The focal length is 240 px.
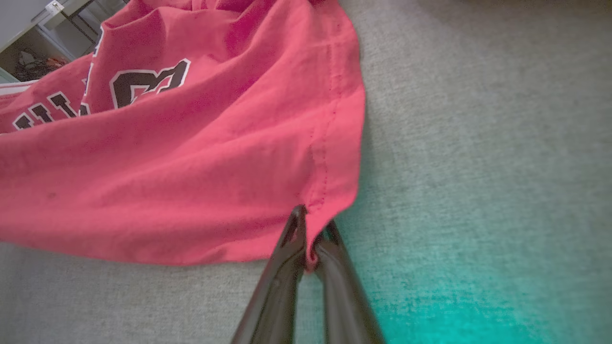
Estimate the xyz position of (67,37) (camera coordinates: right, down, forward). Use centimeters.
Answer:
(-181.9, -102.9, 170.1)

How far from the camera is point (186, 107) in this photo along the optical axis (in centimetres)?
14.3

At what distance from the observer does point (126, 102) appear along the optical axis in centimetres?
17.9

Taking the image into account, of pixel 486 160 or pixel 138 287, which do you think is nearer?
pixel 486 160

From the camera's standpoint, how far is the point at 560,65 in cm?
9.1

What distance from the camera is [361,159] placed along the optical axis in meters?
0.10

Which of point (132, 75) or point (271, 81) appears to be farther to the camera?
point (132, 75)

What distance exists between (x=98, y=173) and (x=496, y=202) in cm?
20.9

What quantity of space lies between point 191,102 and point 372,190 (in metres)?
0.12

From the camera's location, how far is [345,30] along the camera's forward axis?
0.453 ft

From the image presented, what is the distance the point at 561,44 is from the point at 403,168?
8.7 cm

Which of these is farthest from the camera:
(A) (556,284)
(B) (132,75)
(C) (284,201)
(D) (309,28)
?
(B) (132,75)

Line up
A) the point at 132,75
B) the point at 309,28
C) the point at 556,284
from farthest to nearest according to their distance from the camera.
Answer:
the point at 132,75
the point at 309,28
the point at 556,284

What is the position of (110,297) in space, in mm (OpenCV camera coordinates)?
(-107, 69, 126)

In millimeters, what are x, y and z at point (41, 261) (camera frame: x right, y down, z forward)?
(-190, 65, 161)

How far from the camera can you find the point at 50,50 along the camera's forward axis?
166.6 cm

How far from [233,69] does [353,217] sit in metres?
0.11

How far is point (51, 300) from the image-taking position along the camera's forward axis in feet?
0.47

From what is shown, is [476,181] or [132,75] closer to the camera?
[476,181]

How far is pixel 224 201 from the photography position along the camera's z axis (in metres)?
0.12

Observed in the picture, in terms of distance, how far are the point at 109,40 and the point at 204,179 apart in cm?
16.2

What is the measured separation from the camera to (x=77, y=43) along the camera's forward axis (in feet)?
5.82

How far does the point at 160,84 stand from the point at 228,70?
0.07 metres
